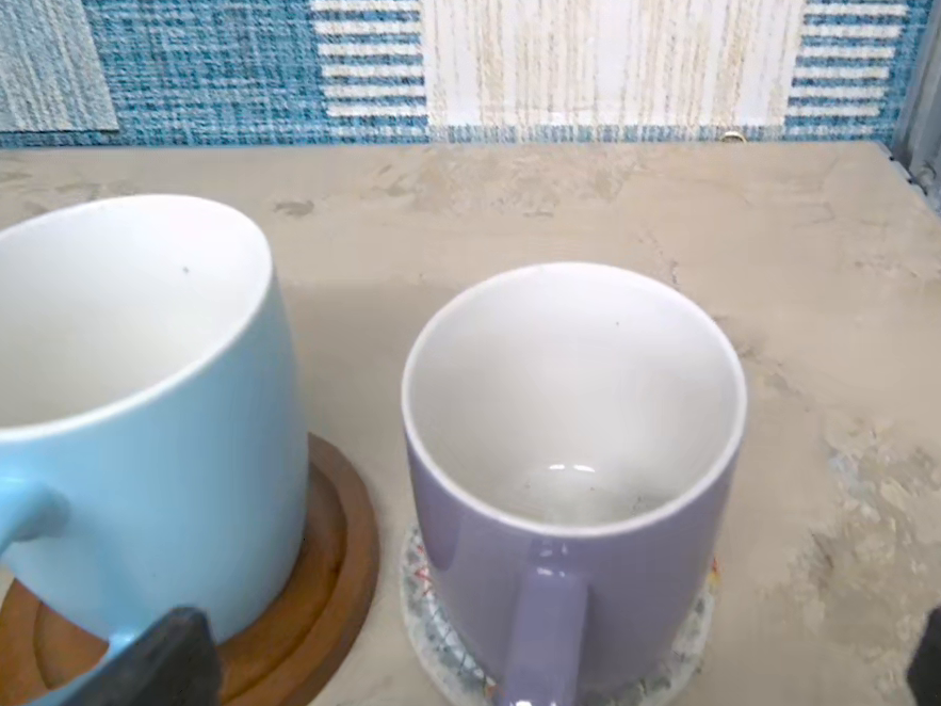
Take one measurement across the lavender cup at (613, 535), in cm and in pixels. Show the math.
Physical size ≈ 6.8 cm
Opposite edges: (429, 560), (718, 522)
Size in the image = √((718 − 429)² + (560 − 522)²) = 291 px
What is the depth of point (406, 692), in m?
0.212
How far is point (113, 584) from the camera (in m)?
0.171
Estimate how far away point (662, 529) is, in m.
0.155
